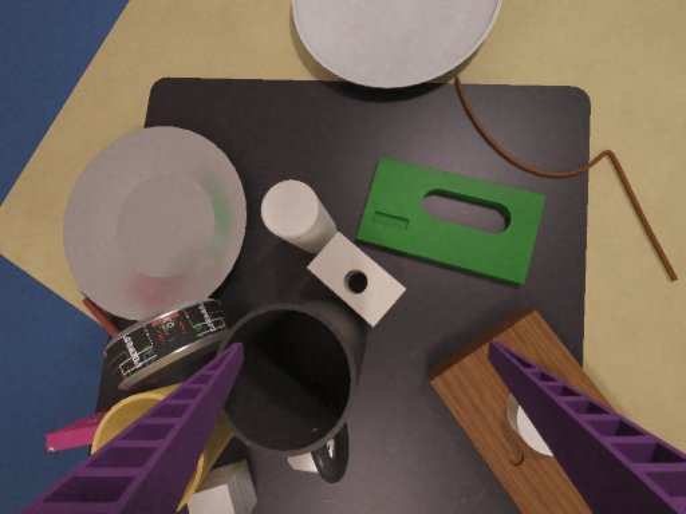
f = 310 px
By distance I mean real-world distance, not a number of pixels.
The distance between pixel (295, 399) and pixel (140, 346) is 11 cm.
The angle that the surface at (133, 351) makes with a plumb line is 90°.
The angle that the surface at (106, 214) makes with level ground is 24°.
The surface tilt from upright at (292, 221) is 90°.
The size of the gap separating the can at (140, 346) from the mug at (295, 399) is 3 cm.
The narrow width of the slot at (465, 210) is 3 cm.
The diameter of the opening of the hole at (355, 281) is 2 cm.
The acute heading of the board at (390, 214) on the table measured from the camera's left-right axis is 16°.
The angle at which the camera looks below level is 81°.
